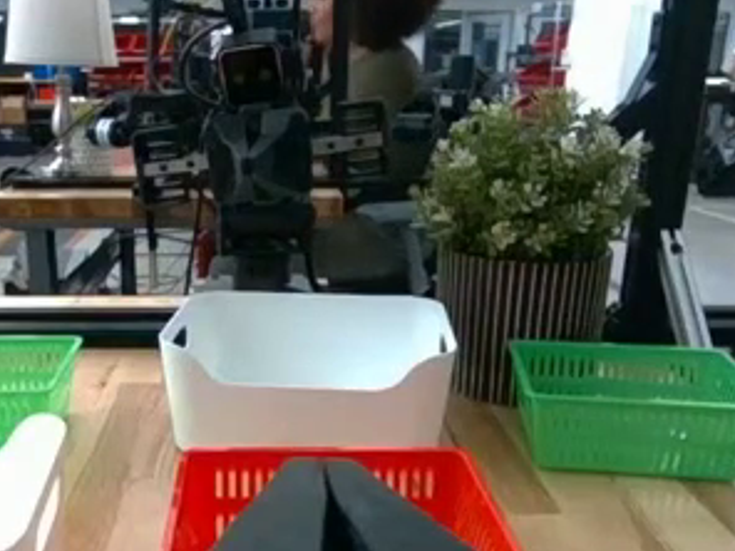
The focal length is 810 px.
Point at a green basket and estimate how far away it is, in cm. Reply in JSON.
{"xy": [636, 410], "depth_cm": 50.9}
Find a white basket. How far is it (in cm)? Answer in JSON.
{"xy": [356, 390], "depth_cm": 52.2}
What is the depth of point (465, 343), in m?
0.647
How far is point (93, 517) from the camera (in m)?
0.485
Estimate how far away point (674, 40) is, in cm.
68.1
